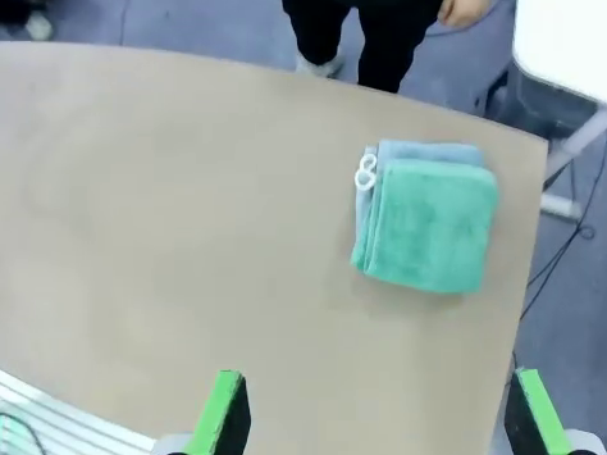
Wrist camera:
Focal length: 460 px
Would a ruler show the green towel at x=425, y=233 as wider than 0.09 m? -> yes
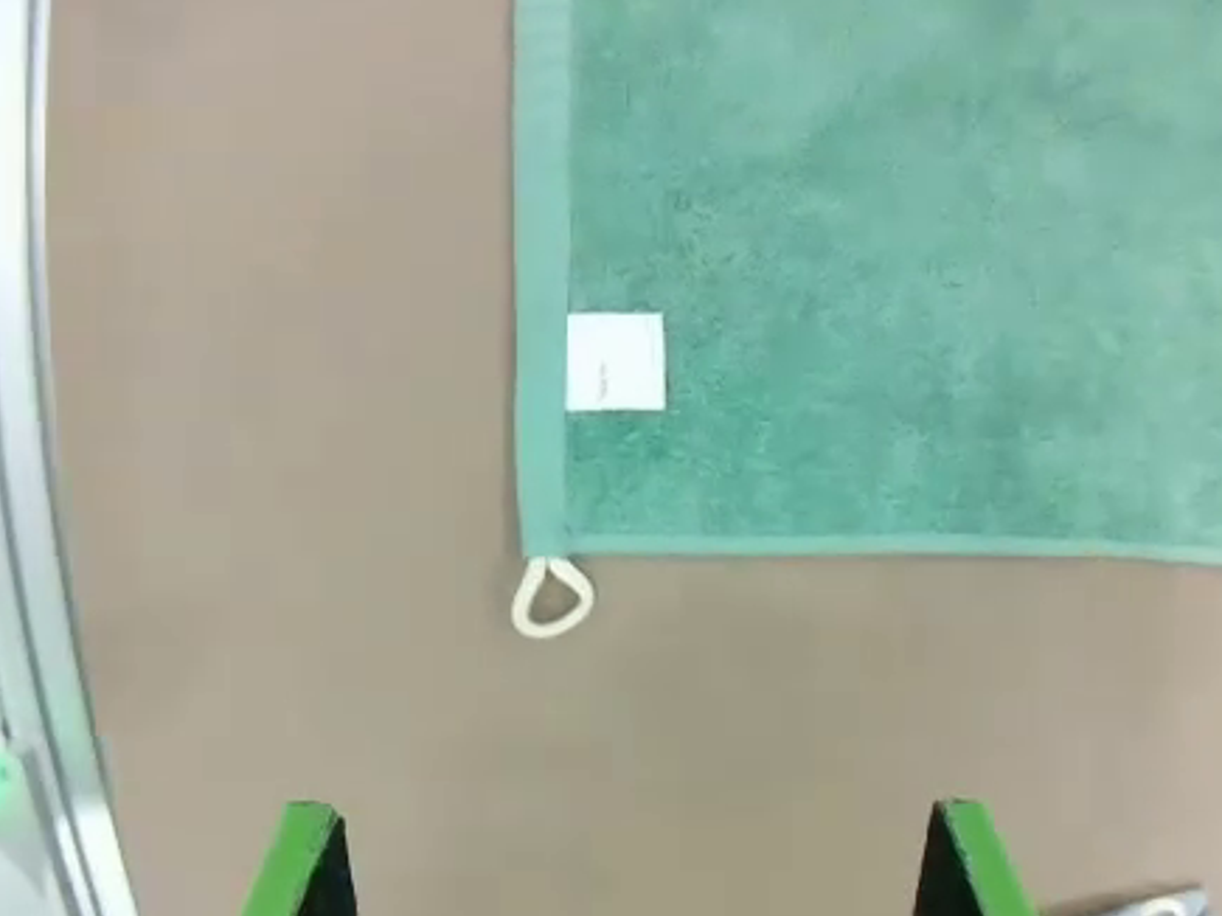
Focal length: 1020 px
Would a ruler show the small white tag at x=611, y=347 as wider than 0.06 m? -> no
